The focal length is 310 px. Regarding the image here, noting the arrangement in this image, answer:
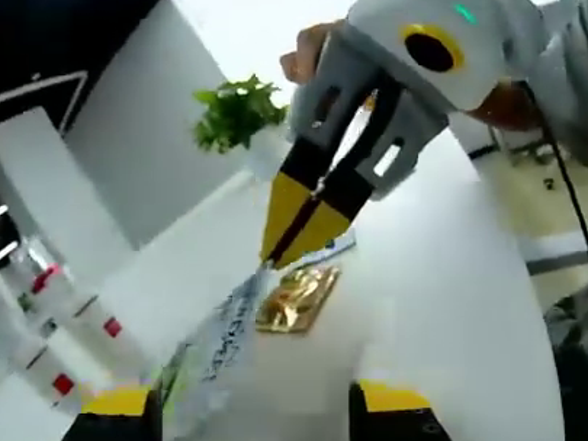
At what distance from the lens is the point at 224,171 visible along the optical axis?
9.046ft

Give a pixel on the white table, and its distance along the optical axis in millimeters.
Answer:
[429, 293], 152 millimeters

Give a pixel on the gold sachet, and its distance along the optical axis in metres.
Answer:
(299,299), 0.210 metres

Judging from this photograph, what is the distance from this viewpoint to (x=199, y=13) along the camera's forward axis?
2.188 m

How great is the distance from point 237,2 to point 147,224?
8.617ft

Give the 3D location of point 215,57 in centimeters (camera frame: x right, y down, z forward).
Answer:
(-61.3, -140.9, 230.6)

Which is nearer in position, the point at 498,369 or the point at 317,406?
the point at 498,369

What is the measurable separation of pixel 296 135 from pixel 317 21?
2371 millimetres

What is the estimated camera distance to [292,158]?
0.162 meters

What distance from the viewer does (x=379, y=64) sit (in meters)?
0.147

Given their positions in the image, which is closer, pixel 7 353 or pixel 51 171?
pixel 7 353

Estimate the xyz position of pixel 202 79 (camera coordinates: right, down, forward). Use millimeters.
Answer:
(-754, -1257, 2413)

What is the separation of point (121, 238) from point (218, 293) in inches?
114.84

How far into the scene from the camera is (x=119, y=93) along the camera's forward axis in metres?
2.685

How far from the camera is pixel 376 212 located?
27.9 cm

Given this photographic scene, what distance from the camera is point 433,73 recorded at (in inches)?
4.93

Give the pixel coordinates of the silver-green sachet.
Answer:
(221, 341)

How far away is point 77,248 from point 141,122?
4.659ft

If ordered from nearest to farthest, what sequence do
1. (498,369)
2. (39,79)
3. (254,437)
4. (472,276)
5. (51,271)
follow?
1. (498,369)
2. (254,437)
3. (472,276)
4. (51,271)
5. (39,79)

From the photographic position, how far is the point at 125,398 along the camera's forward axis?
0.080 metres
